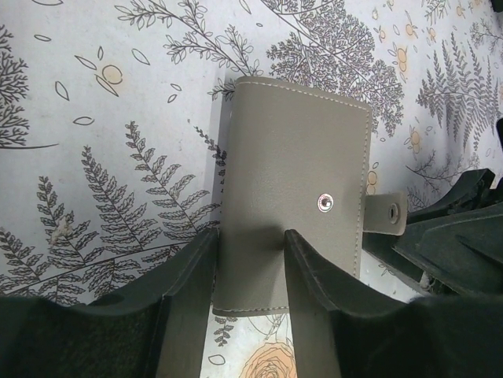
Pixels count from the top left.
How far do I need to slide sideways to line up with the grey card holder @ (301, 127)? 23 mm to the right, more or less.
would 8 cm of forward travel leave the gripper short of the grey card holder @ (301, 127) no
